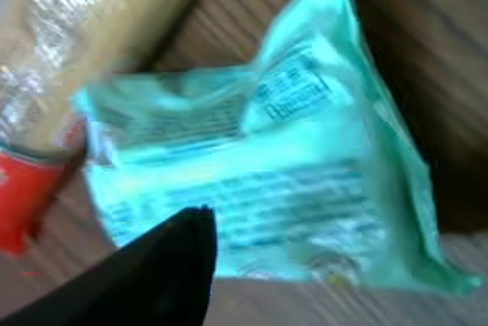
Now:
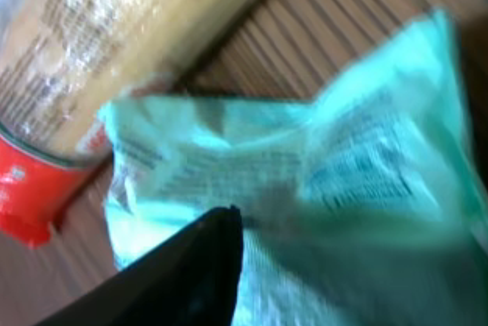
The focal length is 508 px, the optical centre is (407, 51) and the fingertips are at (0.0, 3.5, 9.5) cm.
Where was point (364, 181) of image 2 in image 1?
[293, 88]
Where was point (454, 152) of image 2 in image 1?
[354, 55]
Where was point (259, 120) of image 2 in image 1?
[212, 80]
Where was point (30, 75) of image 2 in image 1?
[3, 76]
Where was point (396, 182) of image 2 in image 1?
[316, 82]
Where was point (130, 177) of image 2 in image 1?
[109, 137]
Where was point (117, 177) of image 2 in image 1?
[98, 143]
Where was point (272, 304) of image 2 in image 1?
[236, 202]
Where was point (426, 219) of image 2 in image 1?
[340, 106]
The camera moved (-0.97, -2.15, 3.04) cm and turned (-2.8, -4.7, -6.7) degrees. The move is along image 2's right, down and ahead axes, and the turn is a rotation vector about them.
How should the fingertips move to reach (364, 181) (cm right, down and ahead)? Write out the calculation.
In image 1: (293, 88)
Lens distortion: small
Corrected for the turn = (293, 88) rotated by (2.8, 4.7, 6.7) degrees = (334, 52)
Disparity in y = 52 − 181 = -129 px
Pixels from centre = 52 − 51 = 1 px
Depth = (focal length × move down − pixels from centre × move ahead) / disparity = (508 × (-2.15) − 1 × 3.04) / (-129) = (-1092.2 − 3.04) / (-129) = -1095.24 / (-129) = 8.5 cm
Right of the camera = (x − centre x) × depth / focal length = (364 − 407) × 8.5 / 508 = -0.7 cm
Down from the camera = (y − centre y) × depth / focal length = (181 − 51) × 8.5 / 508 = 2.2 cm
Offset = (right, down, depth) − fingertips = (-0.7, 2.2, 8.5) − (0.0, 3.5, 9.5) = (-0.7, -1.3, -1.0) cm
Between the fingers? maybe
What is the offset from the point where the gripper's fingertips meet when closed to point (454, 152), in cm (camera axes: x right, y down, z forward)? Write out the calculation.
In image 1: (354, 55)
Lens distortion: small
Corrected for the turn = (354, 55) rotated by (2.8, 4.7, 6.7) degrees = (397, 26)
Disparity in y = 26 − 152 = -126 px
Pixels from centre = 26 − 51 = -25 px
Depth = (focal length × move down − pixels from centre × move ahead) / disparity = (508 × (-2.15) − (-25) × 3.04) / (-126) = (-1092.2 − (-76)) / (-126) = -1016.2 / (-126) = 8.1 cm
Right of the camera = (x − centre x) × depth / focal length = (454 − 407) × 8.1 / 508 = 0.7 cm
Down from the camera = (y − centre y) × depth / focal length = (152 − 51) × 8.1 / 508 = 1.6 cm
Offset = (right, down, depth) − fingertips = (0.7, 1.6, 8.1) − (0.0, 3.5, 9.5) = (0.7, -1.9, -1.4) cm
Between the fingers? no
